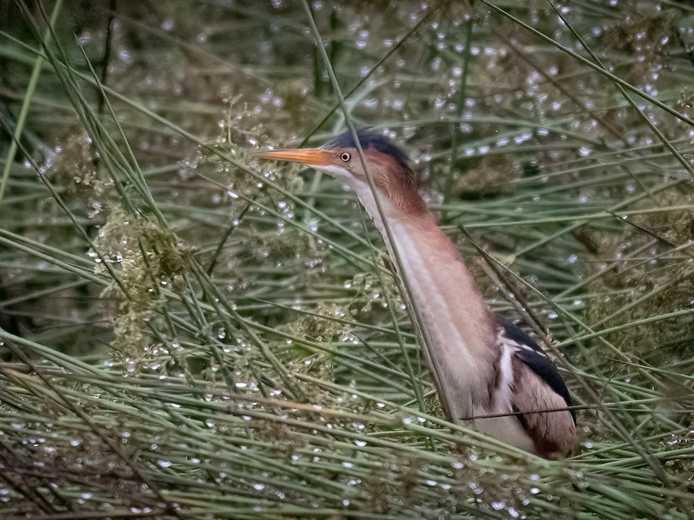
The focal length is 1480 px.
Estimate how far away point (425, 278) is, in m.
0.805
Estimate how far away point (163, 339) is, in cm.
76.6
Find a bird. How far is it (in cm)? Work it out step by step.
Location: (452, 303)
Endpoints: (335, 137), (554, 456)
Apparent size = sqrt((554 - 335)**2 + (456 - 137)**2) = 387 px
Real size ~ 21.5 cm
Depth = focal length * real size / apparent size = 1480 * 21.5 / 387 = 82.2 cm
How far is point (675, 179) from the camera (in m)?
1.014
